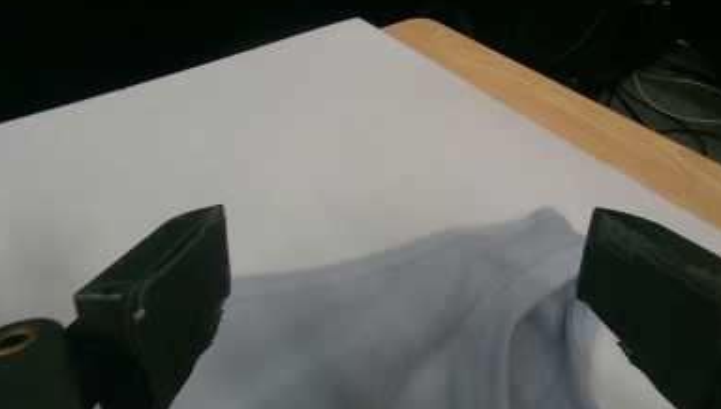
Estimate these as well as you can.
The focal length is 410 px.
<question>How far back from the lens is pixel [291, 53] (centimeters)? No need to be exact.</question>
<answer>About 40 cm.</answer>
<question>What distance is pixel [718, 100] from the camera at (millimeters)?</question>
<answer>About 1434 mm.</answer>
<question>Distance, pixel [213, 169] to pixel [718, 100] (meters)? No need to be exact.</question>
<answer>About 1.82 m.</answer>
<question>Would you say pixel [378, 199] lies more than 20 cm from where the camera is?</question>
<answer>Yes.</answer>
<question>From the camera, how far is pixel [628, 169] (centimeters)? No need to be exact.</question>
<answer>About 31 cm.</answer>
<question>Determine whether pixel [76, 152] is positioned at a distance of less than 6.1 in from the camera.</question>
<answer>No.</answer>
